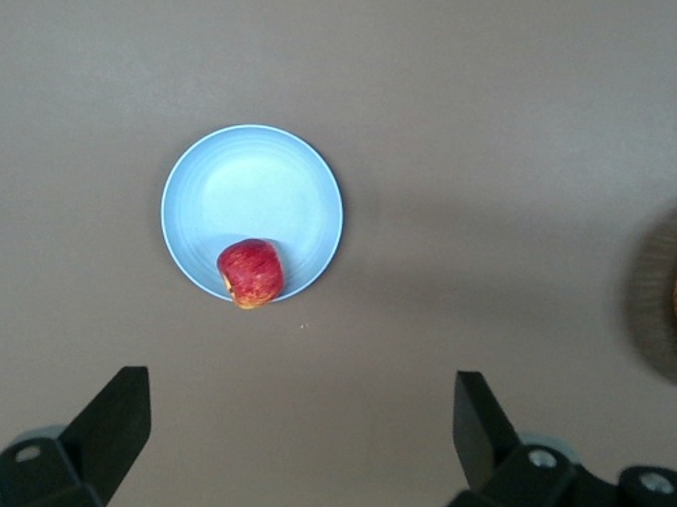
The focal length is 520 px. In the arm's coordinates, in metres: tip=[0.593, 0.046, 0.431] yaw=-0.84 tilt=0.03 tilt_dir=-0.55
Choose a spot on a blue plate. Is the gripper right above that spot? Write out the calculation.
Blue plate: at (249, 180)
Going straight down, the gripper lands at: (316, 231)
Offset right in the picture ≈ -0.075 m
Offset up in the picture ≈ 0.058 m
Picture right, in the arm's axes = (cos(yaw), sin(yaw)) = (cos(-0.84), sin(-0.84)) = (0.667, -0.745)
Picture up, in the arm's axes = (-sin(yaw), cos(yaw)) = (0.745, 0.667)
Move = offset right × picture right + offset up × picture up = -0.075 × (0.667, -0.745) + 0.058 × (0.745, 0.667) = (-0.007, 0.095) m
Target = tip + move = (0.593, 0.046) + (-0.007, 0.095) = (0.586, 0.141) m
Distance to move = √((-0.007)² + 0.095²) = 0.095 m
Lined up (within 0.02 m)? 0.095 ≥ 0.02, so no
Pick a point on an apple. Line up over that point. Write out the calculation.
Apple: at (249, 263)
Going straight down, the gripper lands at: (316, 231)
Offset right in the picture ≈ -0.069 m
Offset up in the picture ≈ -0.026 m
Picture right, in the arm's axes = (cos(yaw), sin(yaw)) = (cos(-0.84), sin(-0.84)) = (0.667, -0.745)
Picture up, in the arm's axes = (-sin(yaw), cos(yaw)) = (0.745, 0.667)
Move = offset right × picture right + offset up × picture up = -0.069 × (0.667, -0.745) + (-0.026) × (0.745, 0.667) = (-0.065, 0.034) m
Target = tip + move = (0.593, 0.046) + (-0.065, 0.034) = (0.528, 0.080) m
Distance to move = √((-0.065)² + 0.034²) = 0.073 m
Lined up before the move (within 0.02 m)? 0.073 ≥ 0.02, so no
